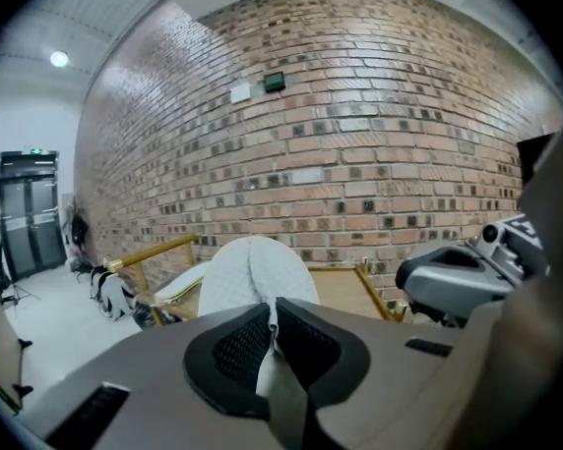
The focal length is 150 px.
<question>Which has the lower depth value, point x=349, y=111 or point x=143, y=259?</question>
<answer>point x=143, y=259</answer>
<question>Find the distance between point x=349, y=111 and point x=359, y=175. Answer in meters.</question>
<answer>about 0.247 m</answer>
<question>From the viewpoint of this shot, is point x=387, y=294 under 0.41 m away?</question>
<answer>no</answer>
